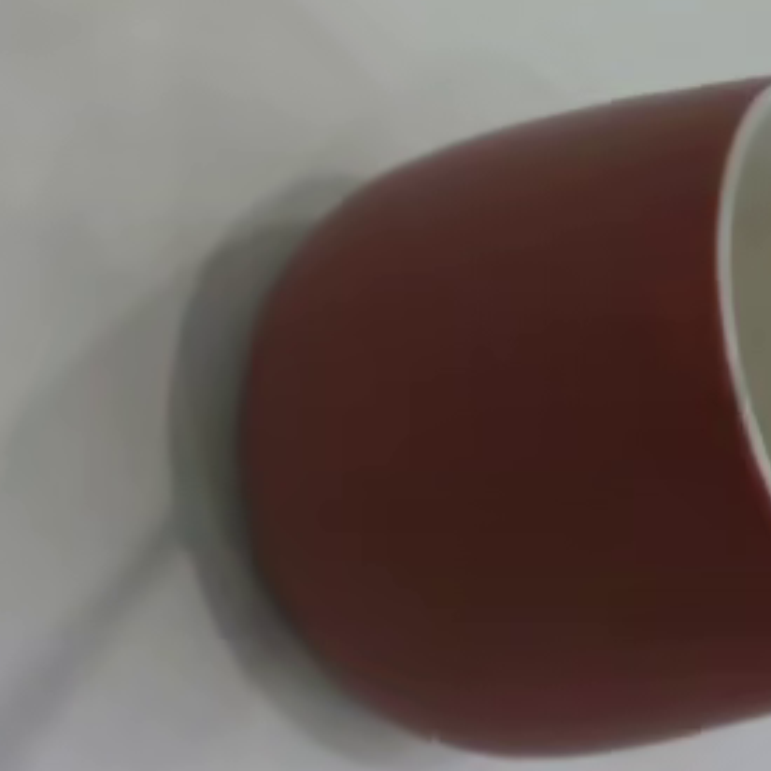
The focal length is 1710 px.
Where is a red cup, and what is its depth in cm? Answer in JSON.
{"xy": [584, 489], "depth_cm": 20.5}
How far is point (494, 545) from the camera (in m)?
0.214
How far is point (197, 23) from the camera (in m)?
0.268
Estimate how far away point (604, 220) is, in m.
0.208
